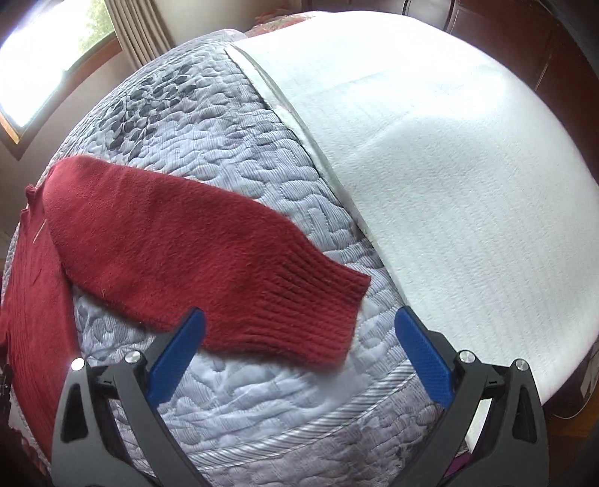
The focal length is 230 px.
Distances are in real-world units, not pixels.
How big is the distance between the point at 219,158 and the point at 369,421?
217 millimetres

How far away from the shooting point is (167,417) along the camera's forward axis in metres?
0.105

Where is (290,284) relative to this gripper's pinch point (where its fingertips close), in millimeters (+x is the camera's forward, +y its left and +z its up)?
(8, 8, 14)

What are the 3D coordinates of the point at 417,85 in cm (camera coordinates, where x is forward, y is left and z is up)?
(17.5, -12.2, 16.8)

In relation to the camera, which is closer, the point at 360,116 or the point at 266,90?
the point at 360,116

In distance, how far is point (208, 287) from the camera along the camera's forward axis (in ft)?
0.440

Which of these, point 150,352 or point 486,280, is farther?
point 486,280

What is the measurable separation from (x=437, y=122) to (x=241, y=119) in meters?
0.180

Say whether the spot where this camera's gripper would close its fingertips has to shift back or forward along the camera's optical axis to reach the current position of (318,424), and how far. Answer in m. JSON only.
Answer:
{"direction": "back", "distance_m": 0.024}

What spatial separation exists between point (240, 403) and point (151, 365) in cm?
7.4

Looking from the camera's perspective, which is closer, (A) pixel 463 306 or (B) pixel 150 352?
(B) pixel 150 352

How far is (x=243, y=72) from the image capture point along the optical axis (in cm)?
21.3

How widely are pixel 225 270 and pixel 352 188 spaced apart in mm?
103

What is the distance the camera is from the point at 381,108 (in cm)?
17.1

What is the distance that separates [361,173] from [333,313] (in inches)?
3.97

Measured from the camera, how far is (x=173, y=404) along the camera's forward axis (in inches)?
4.31

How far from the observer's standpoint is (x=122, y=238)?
0.500 ft

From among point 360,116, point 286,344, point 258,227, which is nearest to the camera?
point 286,344

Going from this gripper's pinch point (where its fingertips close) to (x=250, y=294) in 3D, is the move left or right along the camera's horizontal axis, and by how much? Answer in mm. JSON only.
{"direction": "left", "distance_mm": 32}

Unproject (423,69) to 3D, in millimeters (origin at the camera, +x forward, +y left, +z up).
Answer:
(179, -142, 206)

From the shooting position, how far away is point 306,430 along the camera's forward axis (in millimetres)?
104

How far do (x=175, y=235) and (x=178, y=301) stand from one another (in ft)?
0.153

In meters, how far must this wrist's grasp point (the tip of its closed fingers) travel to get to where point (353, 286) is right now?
0.035

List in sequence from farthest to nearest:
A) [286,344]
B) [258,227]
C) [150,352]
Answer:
[258,227], [286,344], [150,352]

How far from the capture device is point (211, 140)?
0.577 ft

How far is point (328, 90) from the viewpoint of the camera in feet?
0.624

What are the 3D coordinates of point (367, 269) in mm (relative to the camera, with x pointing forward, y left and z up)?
(147, -44, -15)
